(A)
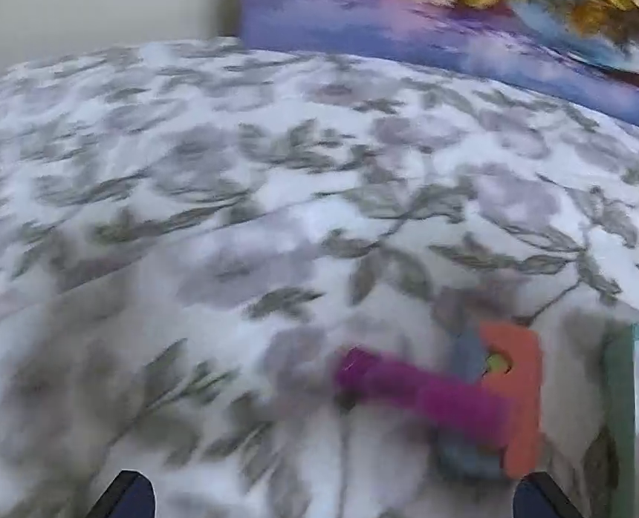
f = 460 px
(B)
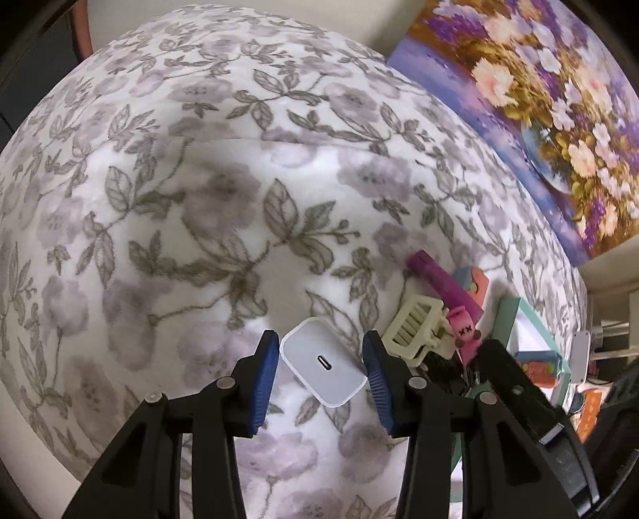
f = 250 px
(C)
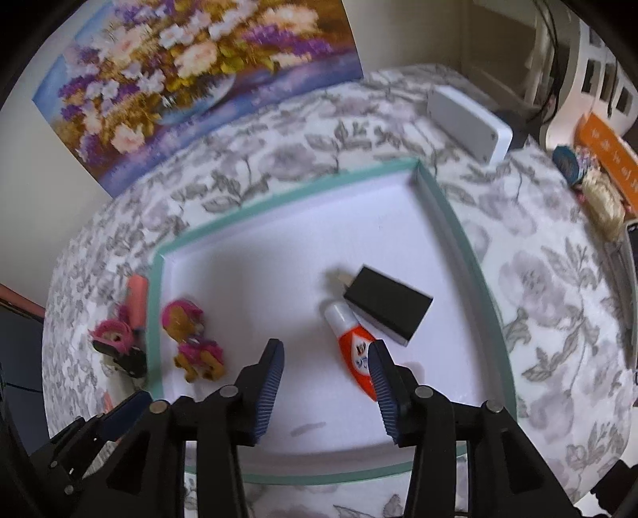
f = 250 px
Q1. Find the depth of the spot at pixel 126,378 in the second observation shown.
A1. It's roughly 12.2cm from the lens.

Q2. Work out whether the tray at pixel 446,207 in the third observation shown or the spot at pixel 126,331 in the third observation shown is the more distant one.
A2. It's the spot at pixel 126,331 in the third observation shown.

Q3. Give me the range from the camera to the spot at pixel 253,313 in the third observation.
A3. About 20.2cm.

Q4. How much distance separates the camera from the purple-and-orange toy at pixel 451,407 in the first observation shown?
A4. Close to 16.3cm.

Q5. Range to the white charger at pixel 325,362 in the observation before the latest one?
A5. Roughly 11.6cm.

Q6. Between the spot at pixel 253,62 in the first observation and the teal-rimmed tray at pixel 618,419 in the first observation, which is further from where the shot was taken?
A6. It's the spot at pixel 253,62 in the first observation.

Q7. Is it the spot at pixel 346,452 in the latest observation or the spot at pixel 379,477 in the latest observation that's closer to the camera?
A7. Closer: the spot at pixel 379,477 in the latest observation

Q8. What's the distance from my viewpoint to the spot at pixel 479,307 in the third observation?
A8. The depth is 15.1cm.

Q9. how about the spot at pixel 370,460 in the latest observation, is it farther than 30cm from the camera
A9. Nope

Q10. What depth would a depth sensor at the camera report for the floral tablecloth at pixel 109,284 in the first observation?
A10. About 21.9cm from the camera.

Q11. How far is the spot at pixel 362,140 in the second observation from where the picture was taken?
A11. It's about 21.1cm away.

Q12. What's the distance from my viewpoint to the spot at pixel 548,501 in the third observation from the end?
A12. I'd estimate 8.3cm.

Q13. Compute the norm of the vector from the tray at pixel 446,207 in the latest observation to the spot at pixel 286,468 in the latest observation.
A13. That's roughly 24.2cm.

